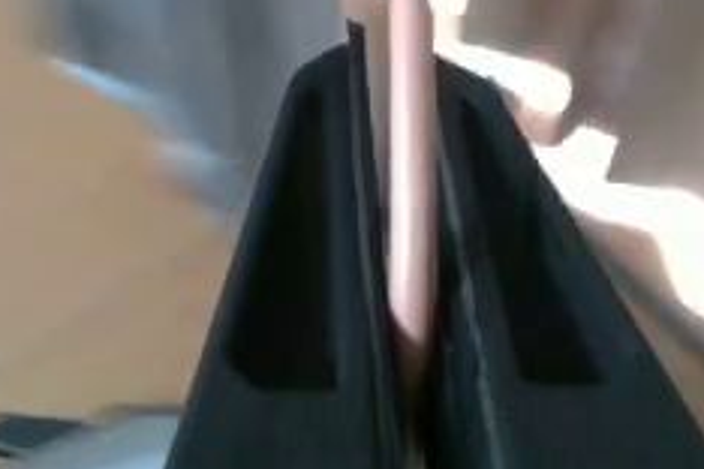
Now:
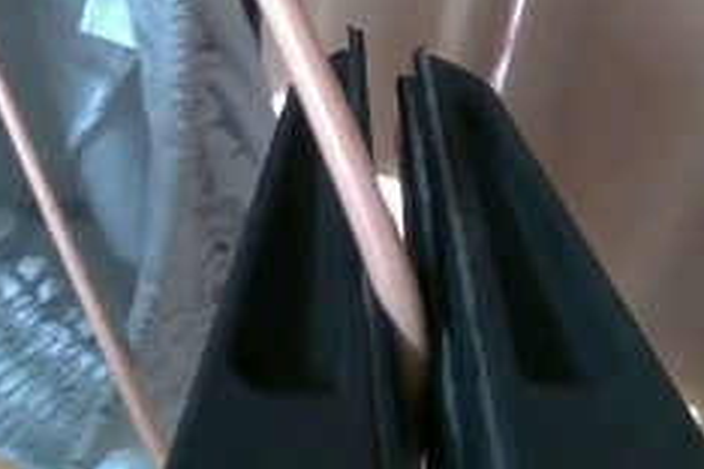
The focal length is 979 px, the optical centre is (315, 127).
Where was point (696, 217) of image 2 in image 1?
out of view
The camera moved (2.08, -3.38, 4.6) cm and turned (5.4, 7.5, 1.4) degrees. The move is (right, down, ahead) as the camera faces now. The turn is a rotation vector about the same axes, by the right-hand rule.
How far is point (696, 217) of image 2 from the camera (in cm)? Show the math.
In image 1: out of view, so can't triangulate
Depth by eye: about 87.5 cm
